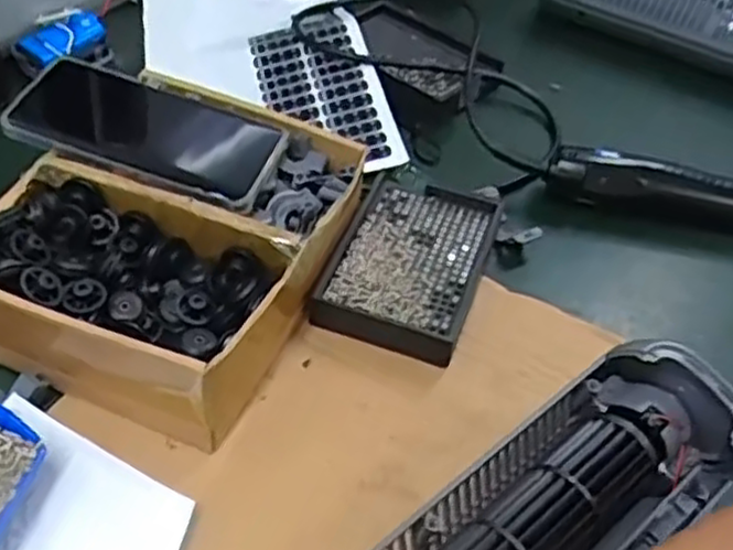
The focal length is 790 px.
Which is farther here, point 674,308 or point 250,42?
point 250,42

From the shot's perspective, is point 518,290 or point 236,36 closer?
point 518,290

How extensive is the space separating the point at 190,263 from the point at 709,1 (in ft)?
1.933

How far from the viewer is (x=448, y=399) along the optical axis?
0.461 m

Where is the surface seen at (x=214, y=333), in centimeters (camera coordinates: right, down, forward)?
(-8.4, 3.2, 43.2)

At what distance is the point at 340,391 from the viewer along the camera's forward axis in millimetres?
454

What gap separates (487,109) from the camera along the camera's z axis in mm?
683

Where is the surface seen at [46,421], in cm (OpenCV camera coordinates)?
(-17.0, 7.8, 40.6)

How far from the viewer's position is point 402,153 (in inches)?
23.55

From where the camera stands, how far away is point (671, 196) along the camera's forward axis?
57.6 centimetres

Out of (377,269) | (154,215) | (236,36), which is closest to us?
(154,215)

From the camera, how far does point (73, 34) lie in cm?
64.8

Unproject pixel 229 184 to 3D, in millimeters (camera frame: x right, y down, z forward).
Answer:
(-163, -106, 942)

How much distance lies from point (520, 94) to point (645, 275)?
0.672ft

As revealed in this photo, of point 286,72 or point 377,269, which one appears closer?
point 377,269

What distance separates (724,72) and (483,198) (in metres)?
0.326

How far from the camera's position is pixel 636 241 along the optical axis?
0.582 m

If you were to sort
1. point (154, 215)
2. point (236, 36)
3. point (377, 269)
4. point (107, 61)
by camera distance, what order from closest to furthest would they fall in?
1. point (154, 215)
2. point (377, 269)
3. point (107, 61)
4. point (236, 36)

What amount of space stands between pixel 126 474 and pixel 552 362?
10.18 inches

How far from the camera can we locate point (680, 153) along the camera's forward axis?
0.781m

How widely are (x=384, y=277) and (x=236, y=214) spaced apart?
10.7 cm

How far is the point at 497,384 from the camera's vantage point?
1.553 ft

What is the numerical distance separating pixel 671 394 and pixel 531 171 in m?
0.228
